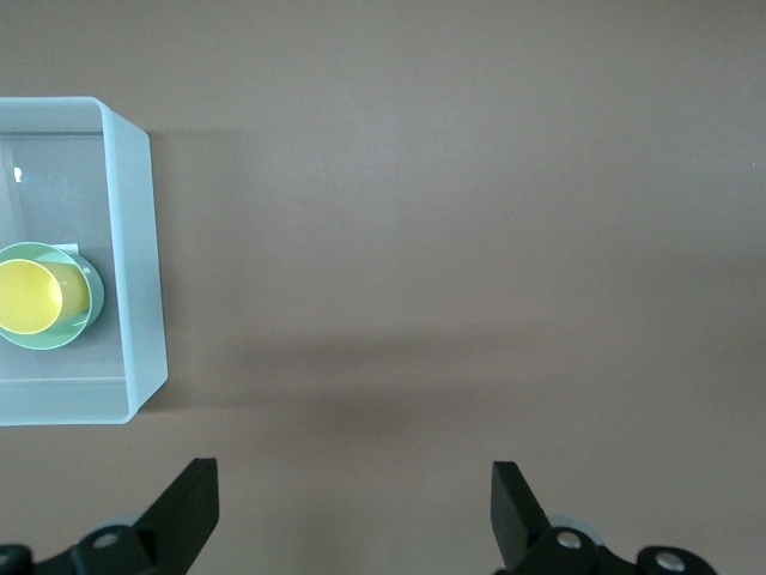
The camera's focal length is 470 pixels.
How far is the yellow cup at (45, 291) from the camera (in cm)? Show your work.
Real size ≈ 6.8 cm
Edges: (45, 261), (45, 328)
Apparent size = 328 − 261 = 67 px
Depth = focal length × real size / apparent size = 470 × 6.8 / 67 = 47.7 cm
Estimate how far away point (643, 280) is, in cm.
57.1
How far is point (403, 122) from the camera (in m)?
0.537
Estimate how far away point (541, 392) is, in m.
0.589
